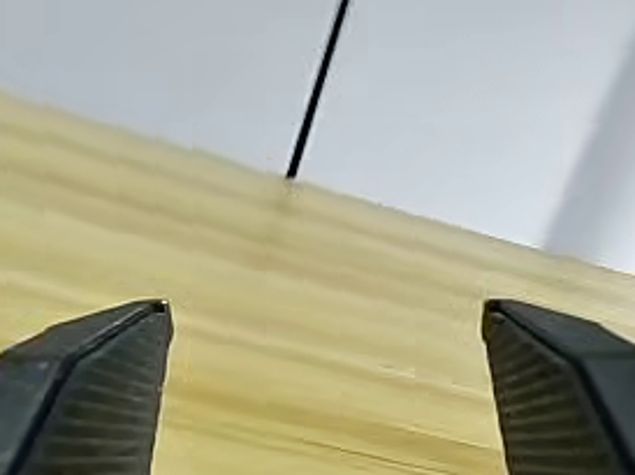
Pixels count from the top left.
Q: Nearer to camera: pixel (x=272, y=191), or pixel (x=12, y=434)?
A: Pixel (x=272, y=191) and pixel (x=12, y=434) differ in depth, and the closer of them is pixel (x=12, y=434).
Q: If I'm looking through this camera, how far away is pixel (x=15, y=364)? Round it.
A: Pixel (x=15, y=364) sits 7 cm from the camera.
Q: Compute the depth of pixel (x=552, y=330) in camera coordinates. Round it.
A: From the lens, pixel (x=552, y=330) is about 8 cm away.
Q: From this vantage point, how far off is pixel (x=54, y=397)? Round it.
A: The camera is separated from pixel (x=54, y=397) by 7 cm.
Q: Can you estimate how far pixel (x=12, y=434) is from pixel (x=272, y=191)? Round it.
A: The actual distance between pixel (x=272, y=191) and pixel (x=12, y=434) is close to 71 cm.
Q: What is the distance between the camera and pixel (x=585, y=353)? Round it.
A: The camera is separated from pixel (x=585, y=353) by 7 cm.
